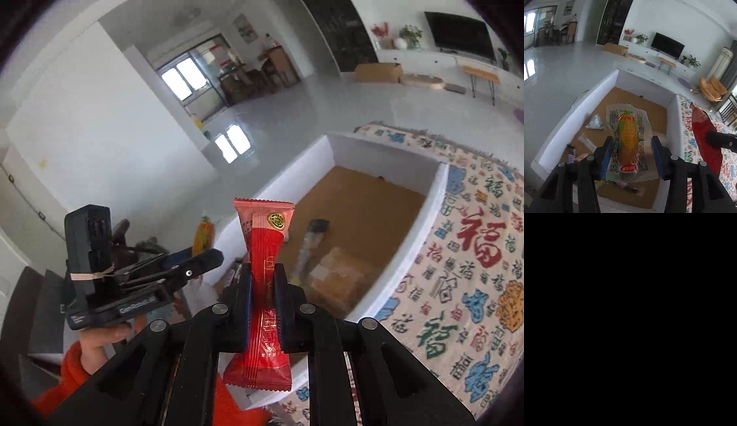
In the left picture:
Question: What's the range from the camera to the red packet at 265,248 (centimeters)? Leave out the unit.
Answer: 12.5

Question: How much distance separates the camera from the point at 245,122 (centimeters)? Leave out the unit.
Answer: 300.9

Question: So which is further, the point at 403,160 or the point at 348,306?
Answer: point at 403,160

Question: Calculate the distance from the point at 290,117 to the red packet at 265,248. Use centimeters. Leave out the unit.
Answer: 254.0

Question: In this picture, how far from the camera is the point at 143,210 (centimeters)? Leave out the unit.
Answer: 173.8

Question: distance camera the point at 290,117
Use centimeters. Leave out the unit.
Answer: 229.7

